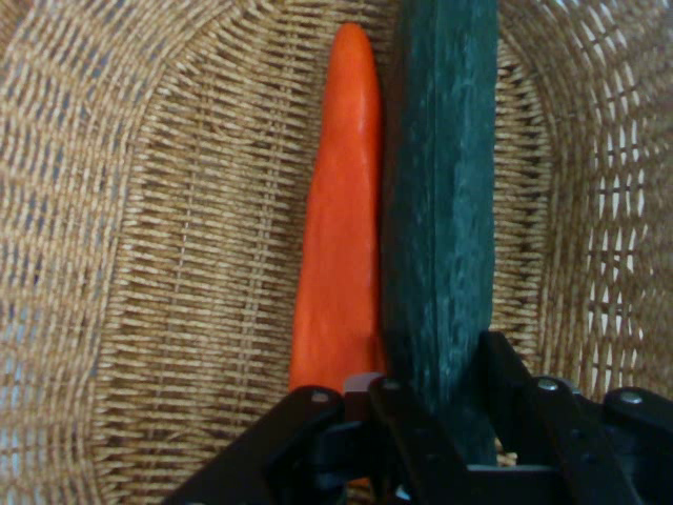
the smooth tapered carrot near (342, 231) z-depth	21.2 cm
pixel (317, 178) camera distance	22.3 cm
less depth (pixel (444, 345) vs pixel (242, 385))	pixel (444, 345)
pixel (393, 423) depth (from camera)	11.7 cm
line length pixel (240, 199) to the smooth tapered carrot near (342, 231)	6.3 cm
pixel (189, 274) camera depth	25.7 cm
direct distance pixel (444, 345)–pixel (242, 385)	10.9 cm
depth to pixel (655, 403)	13.6 cm
